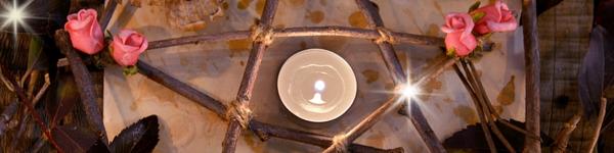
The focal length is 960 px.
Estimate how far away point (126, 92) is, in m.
0.479
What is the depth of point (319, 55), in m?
0.486
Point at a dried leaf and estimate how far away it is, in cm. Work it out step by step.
Location: (593, 71)
Endpoints: (586, 113), (599, 26)
Size in the image = sqrt((599 - 586)**2 + (113 - 26)**2) = 88 px
Real size ~ 4.4 cm
Depth = focal length * real size / size in the image = 960 * 4.4 / 88 = 48.0 cm
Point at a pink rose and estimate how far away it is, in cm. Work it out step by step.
Location: (85, 31)
Endpoints: (77, 12), (94, 53)
Size in the image = sqrt((94 - 77)**2 + (53 - 12)**2) = 44 px
Real size ~ 2.1 cm
Depth = focal length * real size / size in the image = 960 * 2.1 / 44 = 45.8 cm
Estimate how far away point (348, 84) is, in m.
0.483
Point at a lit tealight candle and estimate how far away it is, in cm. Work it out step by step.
Location: (316, 85)
Endpoints: (278, 75), (355, 94)
Size in the image = sqrt((355 - 278)**2 + (94 - 75)**2) = 79 px
Real size ~ 4.0 cm
Depth = focal length * real size / size in the image = 960 * 4.0 / 79 = 48.6 cm
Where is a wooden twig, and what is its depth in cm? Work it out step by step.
Location: (304, 32)
Endpoints: (147, 47), (491, 44)
Size in the image = sqrt((491 - 147)**2 + (47 - 44)**2) = 344 px
Real size ~ 16.7 cm
Depth = focal length * real size / size in the image = 960 * 16.7 / 344 = 46.6 cm
